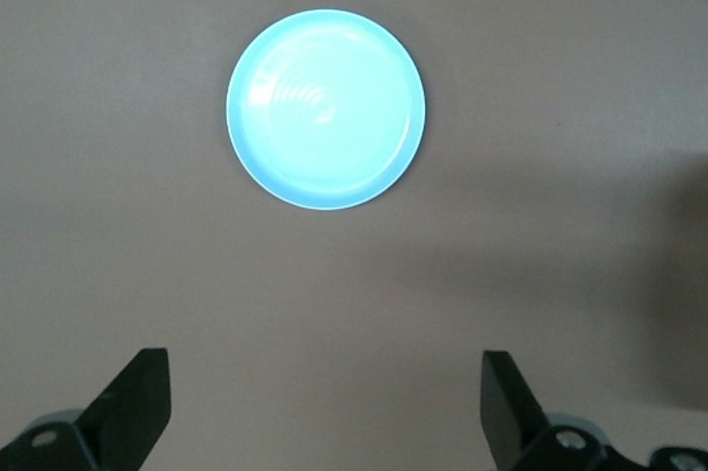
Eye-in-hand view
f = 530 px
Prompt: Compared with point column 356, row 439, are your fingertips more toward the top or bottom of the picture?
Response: top

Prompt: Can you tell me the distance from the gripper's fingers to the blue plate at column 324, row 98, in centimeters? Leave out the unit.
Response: 36.9

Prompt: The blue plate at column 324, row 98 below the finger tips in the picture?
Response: no

